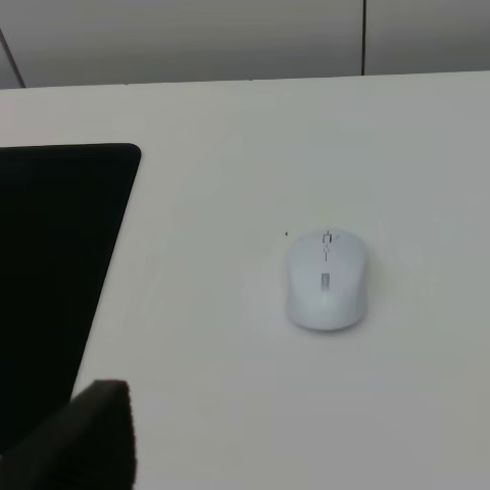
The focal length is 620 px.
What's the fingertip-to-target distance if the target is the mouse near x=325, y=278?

13.4 in.

